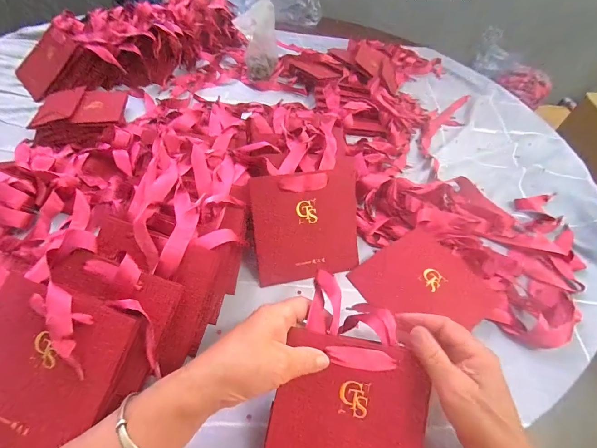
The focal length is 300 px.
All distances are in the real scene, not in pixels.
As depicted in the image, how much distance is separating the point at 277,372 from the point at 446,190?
46.4 centimetres

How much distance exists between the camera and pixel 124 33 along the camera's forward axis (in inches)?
25.31

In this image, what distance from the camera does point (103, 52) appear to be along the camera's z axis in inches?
24.48

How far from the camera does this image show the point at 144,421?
21.1cm

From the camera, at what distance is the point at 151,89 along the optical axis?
679mm

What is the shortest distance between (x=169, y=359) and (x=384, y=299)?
0.851 ft

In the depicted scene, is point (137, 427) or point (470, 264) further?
point (470, 264)

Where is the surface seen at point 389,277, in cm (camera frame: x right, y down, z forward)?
(12.1, 7.2, 41.4)

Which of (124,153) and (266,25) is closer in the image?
(124,153)

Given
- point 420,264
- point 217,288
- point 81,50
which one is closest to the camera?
point 217,288

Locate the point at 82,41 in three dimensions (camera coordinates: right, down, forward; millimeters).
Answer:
(-441, -373, 599)

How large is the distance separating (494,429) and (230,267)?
281 millimetres

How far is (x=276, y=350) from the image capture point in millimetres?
237

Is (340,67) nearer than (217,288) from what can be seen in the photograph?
No

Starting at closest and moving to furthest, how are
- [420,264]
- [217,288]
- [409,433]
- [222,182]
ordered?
[409,433]
[217,288]
[222,182]
[420,264]

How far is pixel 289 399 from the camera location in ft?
0.879

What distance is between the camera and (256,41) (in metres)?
0.713

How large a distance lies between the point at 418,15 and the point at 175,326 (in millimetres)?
1661

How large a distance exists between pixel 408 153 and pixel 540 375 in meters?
0.426

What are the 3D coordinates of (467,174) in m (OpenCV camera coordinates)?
(0.328, -0.098, 0.610)

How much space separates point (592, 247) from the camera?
0.528 meters

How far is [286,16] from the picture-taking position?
3.842ft

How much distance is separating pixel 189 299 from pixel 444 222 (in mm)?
393
